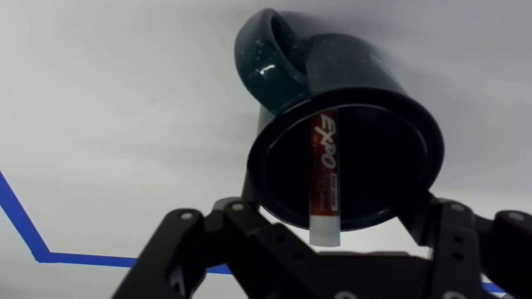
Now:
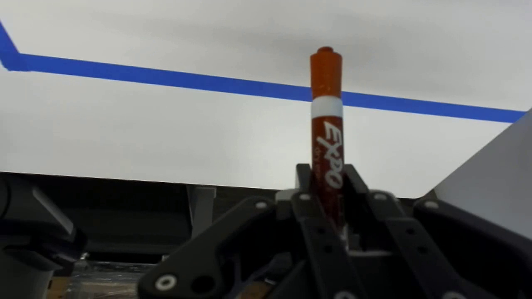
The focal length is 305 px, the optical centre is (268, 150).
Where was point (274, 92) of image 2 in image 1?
hidden
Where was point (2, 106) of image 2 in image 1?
[26, 285]
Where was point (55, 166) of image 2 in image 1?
out of view
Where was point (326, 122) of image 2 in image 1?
moved
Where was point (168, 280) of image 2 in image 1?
on the gripper
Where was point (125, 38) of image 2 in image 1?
[131, 241]
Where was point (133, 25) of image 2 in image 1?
[138, 234]
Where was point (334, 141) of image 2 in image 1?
moved
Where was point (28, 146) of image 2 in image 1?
out of view
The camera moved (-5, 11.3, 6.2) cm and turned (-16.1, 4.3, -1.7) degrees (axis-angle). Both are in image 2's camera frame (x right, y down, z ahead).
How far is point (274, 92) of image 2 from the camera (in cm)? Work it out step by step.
In image 1: hidden, so can't triangulate
Depth by eye ≈ 37.0 cm
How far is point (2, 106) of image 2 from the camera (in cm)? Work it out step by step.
In image 1: (26, 285)
Lens distortion: small
Without the rotation = (26, 285) rotated by (16.1, -4.3, 1.7) degrees = (5, 190)
Disparity in y = 190 - 106 = 84 px
Pixels from centre = 190 - 150 = 40 px
Depth = (focal length × move down - pixels from centre × move ahead) / disparity = (305 × 11.3 - 40 × 6.2) / 84 = (3446.5 - 248) / 84 = 3198.5 / 84 = 38.1 cm
